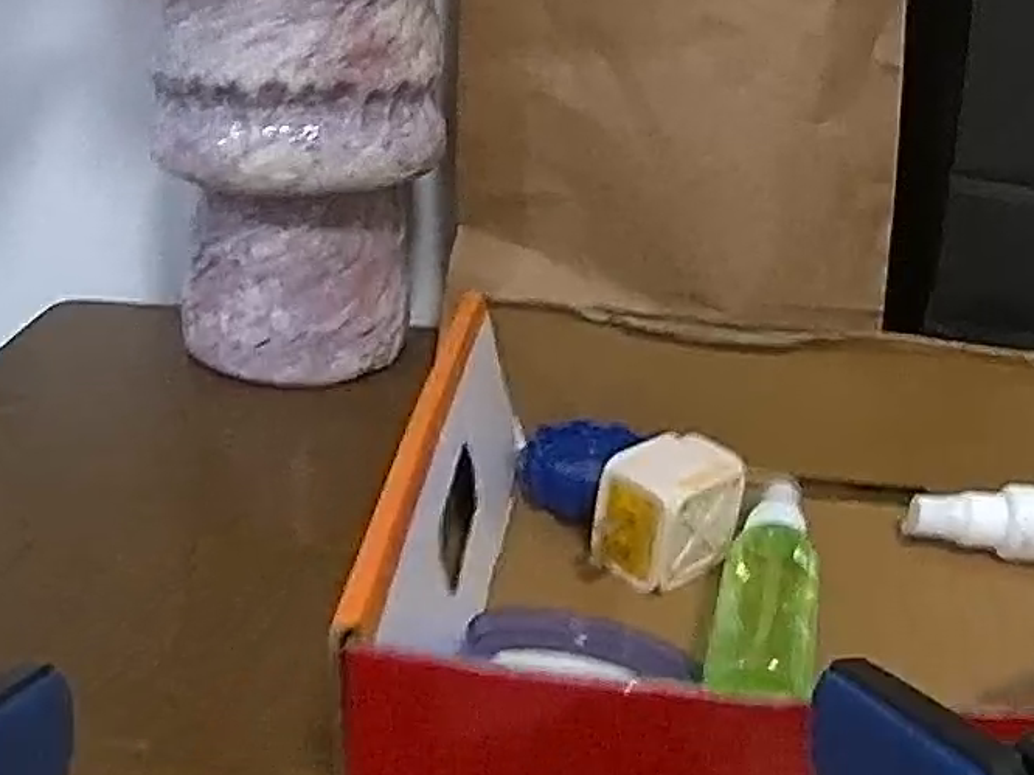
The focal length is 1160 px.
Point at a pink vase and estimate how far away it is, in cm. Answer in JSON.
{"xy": [298, 52], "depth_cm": 45.0}
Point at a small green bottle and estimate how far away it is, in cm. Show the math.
Location: (764, 634)
Endpoints: (721, 583), (818, 597)
Size in the image = √((818 - 721)² + (597 - 583)²) = 98 px
Real size ≈ 3.1 cm
Depth = focal length × real size / size in the image = 1160 × 3.1 / 98 = 36.7 cm
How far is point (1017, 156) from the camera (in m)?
0.436
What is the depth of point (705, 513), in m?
0.381
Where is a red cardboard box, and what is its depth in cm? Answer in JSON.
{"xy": [471, 768], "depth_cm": 24.9}
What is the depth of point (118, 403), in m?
0.507
